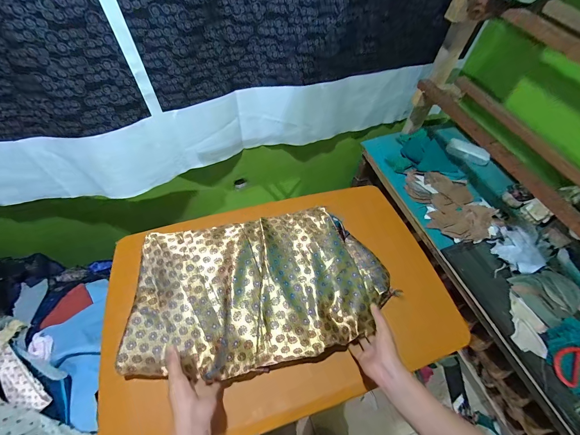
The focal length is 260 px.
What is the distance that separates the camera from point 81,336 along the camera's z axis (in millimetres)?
593

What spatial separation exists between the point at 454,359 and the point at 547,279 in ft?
2.039

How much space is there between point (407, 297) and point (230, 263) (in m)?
0.552

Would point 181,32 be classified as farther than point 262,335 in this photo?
Yes

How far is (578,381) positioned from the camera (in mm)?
597

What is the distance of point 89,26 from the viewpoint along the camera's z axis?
0.513 metres

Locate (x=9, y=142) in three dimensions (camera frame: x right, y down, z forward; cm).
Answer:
(-69.4, -18.6, 65.1)

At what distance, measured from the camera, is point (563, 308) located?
660mm

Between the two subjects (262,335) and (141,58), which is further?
(141,58)

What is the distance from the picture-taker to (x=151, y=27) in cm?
55.8

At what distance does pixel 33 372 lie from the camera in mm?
563

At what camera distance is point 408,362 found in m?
0.792

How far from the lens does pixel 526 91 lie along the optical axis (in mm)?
956

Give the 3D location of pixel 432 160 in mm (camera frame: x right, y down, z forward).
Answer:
(517, -205, 954)

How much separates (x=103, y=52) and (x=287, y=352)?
0.708 metres

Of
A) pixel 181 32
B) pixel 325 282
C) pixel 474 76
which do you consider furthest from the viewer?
pixel 474 76

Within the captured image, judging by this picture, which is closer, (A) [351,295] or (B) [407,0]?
(A) [351,295]

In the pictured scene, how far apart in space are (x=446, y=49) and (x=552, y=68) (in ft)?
1.134

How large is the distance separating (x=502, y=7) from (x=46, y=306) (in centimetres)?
130.6

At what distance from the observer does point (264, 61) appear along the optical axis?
72.9cm

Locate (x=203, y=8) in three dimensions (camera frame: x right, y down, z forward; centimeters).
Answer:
(-19.0, -46.1, 58.1)

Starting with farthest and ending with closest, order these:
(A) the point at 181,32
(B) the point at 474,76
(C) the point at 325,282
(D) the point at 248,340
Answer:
(B) the point at 474,76
(A) the point at 181,32
(C) the point at 325,282
(D) the point at 248,340

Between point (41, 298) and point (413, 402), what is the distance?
0.869m
